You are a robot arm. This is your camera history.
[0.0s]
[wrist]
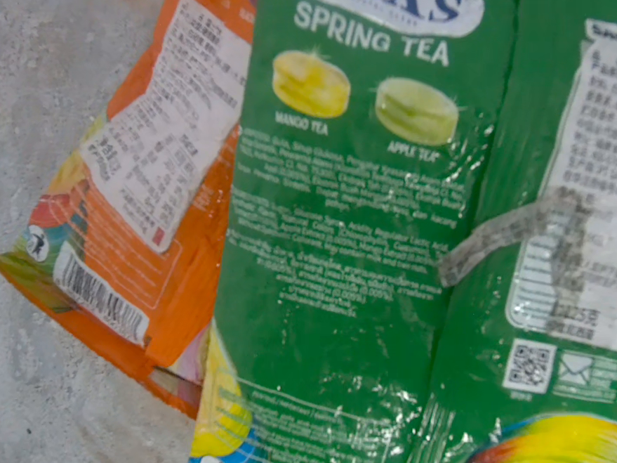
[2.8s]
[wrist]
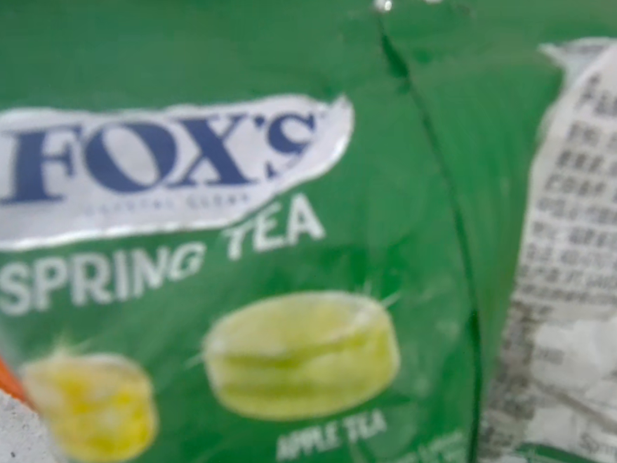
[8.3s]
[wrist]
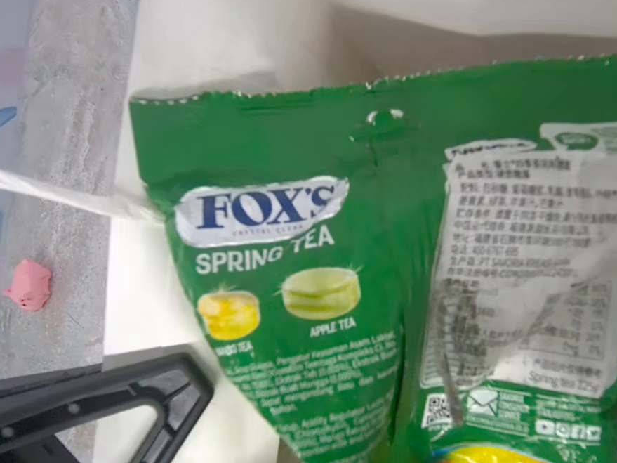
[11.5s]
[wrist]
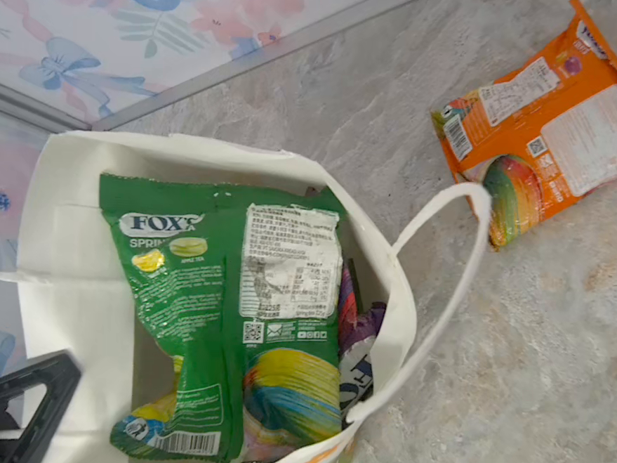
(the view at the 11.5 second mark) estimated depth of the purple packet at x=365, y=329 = 26.8 centimeters
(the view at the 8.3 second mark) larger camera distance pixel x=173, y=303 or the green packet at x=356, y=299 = Pixel x=173, y=303
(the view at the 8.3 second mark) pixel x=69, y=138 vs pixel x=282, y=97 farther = Pixel x=69, y=138
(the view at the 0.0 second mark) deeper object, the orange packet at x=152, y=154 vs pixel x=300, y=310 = The orange packet at x=152, y=154
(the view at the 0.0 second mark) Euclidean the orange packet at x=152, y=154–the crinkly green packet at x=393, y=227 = 7.5 centimeters
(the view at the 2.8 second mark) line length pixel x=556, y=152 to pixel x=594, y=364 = 3.3 centimeters
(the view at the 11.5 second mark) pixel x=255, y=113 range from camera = 61.3 centimeters
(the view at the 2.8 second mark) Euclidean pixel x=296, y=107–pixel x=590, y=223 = 4.1 centimeters
